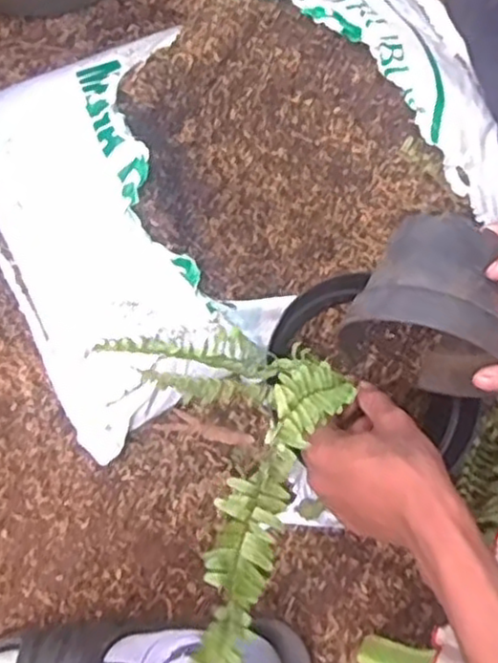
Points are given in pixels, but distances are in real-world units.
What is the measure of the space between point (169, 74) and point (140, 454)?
1.157ft

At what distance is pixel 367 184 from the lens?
2.305ft

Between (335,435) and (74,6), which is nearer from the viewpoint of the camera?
(335,435)

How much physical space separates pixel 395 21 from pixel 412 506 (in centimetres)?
46.5

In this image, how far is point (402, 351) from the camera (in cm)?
56.3

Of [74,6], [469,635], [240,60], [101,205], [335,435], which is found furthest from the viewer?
[74,6]

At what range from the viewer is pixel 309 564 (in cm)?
64.8

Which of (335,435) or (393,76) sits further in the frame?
(393,76)

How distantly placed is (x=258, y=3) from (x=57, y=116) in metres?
0.220

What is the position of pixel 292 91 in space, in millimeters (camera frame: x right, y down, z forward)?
(43, -238, 666)

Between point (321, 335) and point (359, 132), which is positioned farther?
point (359, 132)

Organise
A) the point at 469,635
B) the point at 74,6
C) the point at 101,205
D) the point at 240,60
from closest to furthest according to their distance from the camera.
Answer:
the point at 469,635 < the point at 101,205 < the point at 240,60 < the point at 74,6

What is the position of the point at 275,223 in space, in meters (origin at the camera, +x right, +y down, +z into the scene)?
(0.027, -0.112, 0.703)

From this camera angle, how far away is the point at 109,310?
1.993ft

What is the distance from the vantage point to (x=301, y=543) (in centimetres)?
65.0

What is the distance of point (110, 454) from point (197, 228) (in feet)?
0.711

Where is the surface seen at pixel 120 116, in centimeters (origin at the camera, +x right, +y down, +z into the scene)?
(-11.0, -18.6, 58.1)

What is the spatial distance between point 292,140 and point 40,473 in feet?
1.290

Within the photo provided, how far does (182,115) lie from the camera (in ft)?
2.138

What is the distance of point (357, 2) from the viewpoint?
2.137ft

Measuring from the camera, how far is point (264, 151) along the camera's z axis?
693 mm

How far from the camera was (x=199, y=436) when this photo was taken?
655mm

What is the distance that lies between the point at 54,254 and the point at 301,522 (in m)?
0.321
